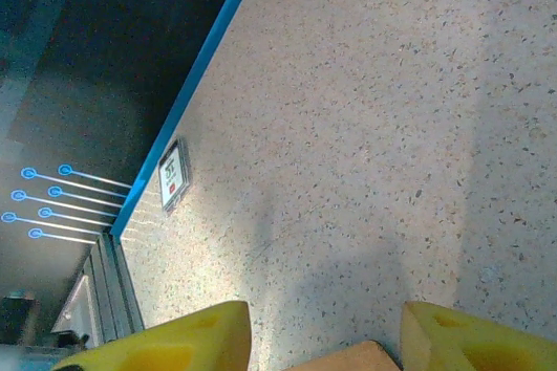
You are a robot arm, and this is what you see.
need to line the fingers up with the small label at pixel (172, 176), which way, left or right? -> left
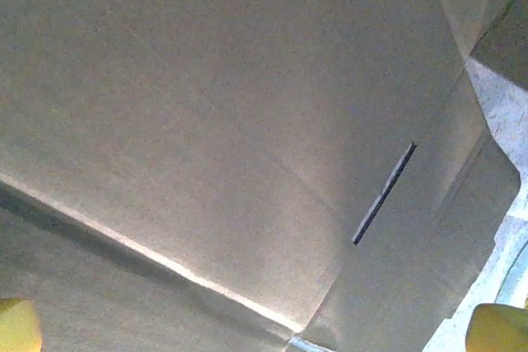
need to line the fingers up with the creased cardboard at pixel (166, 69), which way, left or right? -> left
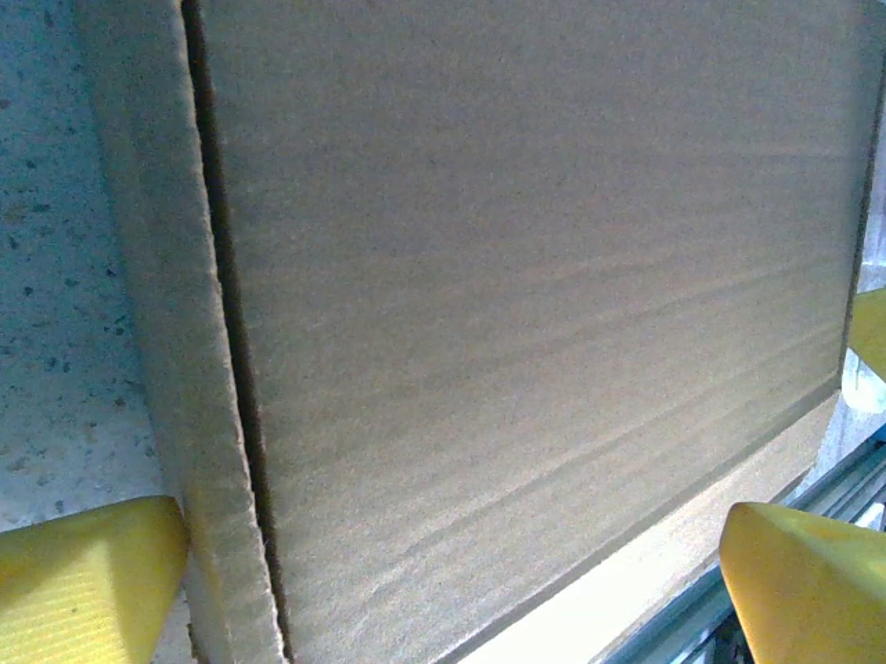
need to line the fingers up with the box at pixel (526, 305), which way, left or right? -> right
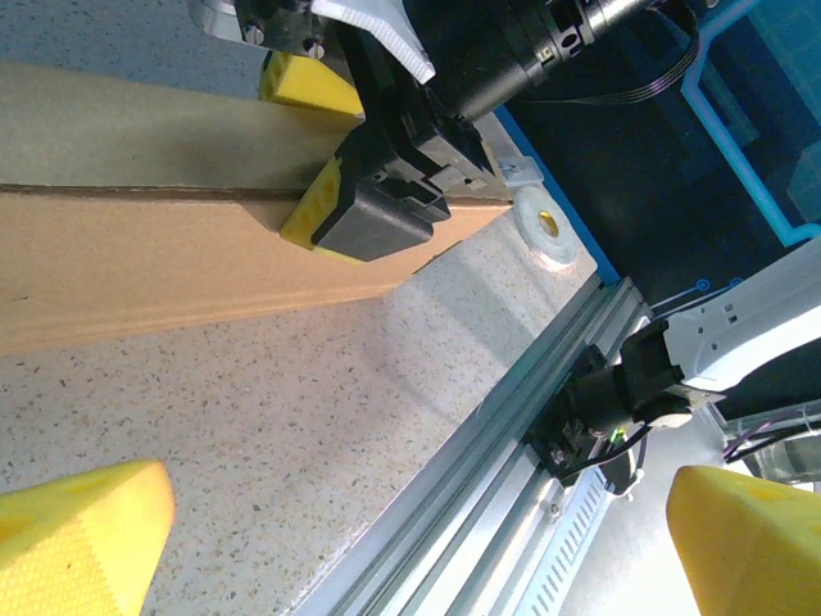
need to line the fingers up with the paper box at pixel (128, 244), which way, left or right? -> left
